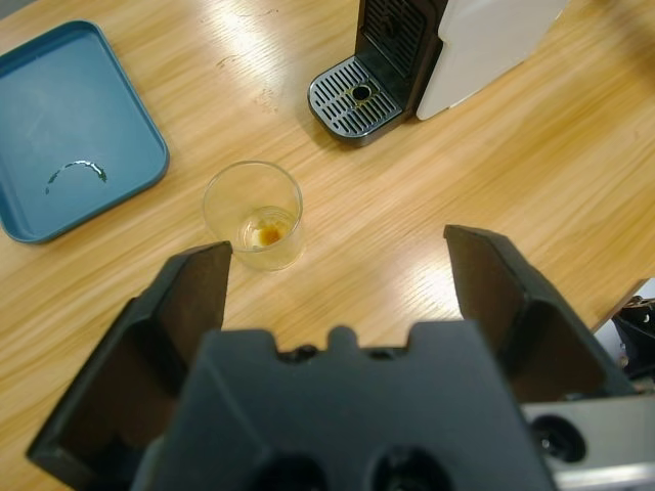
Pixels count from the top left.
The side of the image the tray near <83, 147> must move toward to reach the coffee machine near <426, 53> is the right.
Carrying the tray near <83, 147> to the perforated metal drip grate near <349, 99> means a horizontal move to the right in the frame.
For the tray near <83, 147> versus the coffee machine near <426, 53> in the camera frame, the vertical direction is down.
